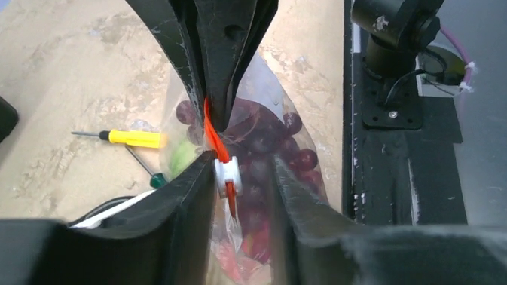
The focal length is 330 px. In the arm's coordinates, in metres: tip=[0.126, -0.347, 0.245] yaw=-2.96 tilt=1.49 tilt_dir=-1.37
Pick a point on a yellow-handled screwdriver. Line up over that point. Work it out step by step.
Yellow-handled screwdriver: pixel (136, 138)
Where the gripper would land: (285, 266)
Error right in the picture ≈ -0.188 m
Error up in the picture ≈ 0.156 m
Picture right, in the arm's axes = (cos(yaw), sin(yaw)) = (cos(-2.96), sin(-2.96)) = (-0.984, -0.181)
Picture up, in the arm's axes = (-sin(yaw), cos(yaw)) = (0.181, -0.984)
Move = error right · picture right + error up · picture up = -0.188 · (-0.984, -0.181) + 0.156 · (0.181, -0.984) = (0.213, -0.119) m
Goal = tip + move = (0.126, -0.347) + (0.213, -0.119) = (0.339, -0.466) m
Length of the move = √(0.213² + (-0.119)²) = 0.244 m
Lined up already (within 0.02 m)? 0.244 ≥ 0.02, so no
